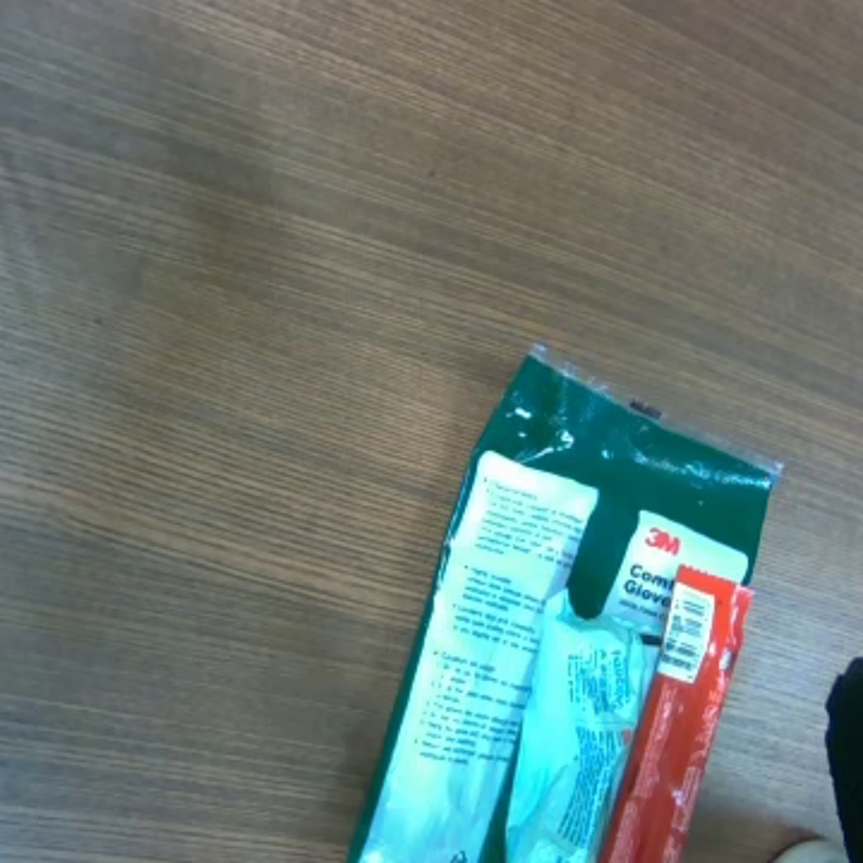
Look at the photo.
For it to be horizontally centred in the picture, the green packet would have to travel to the left.
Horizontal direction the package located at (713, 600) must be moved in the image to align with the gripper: left.
